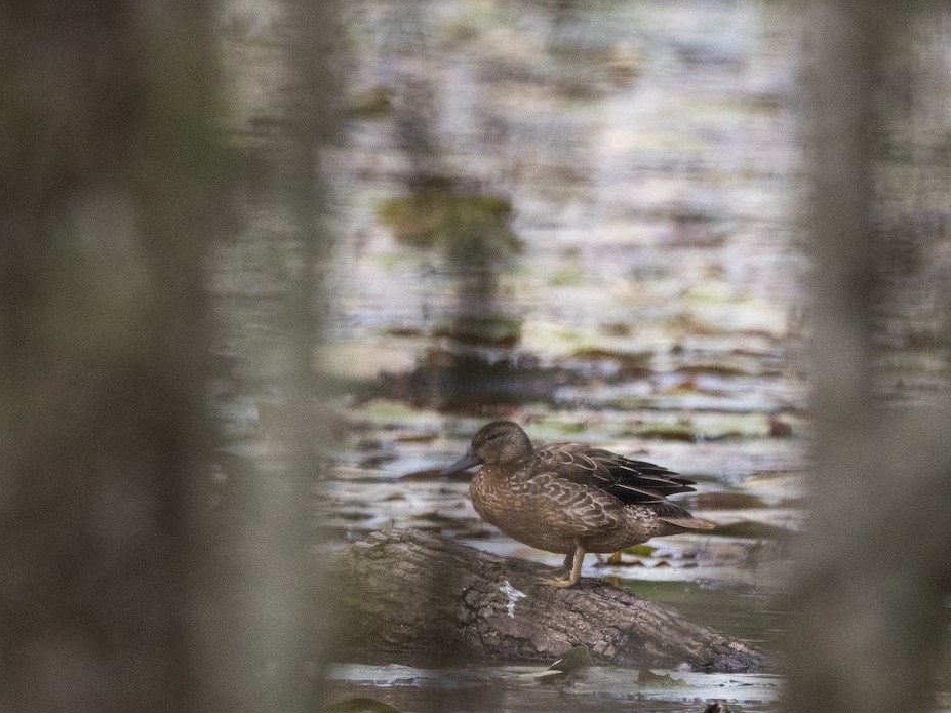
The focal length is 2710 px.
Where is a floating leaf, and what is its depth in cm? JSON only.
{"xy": [362, 708], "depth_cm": 325.1}
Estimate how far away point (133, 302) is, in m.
2.142
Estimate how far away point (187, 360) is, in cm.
214.8
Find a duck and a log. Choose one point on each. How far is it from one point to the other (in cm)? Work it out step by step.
Duck: pixel (570, 497), depth ≈ 368.7 cm
Log: pixel (506, 611), depth ≈ 357.1 cm
Offset in the image plane ≈ 17.4 cm
Depth offset = 368.7 − 357.1 = 11.6 cm
Distance = √(offset in the image plane² + depth offset²) = √(17.4² + 11.6²) = 20.9 cm
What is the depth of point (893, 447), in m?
2.074
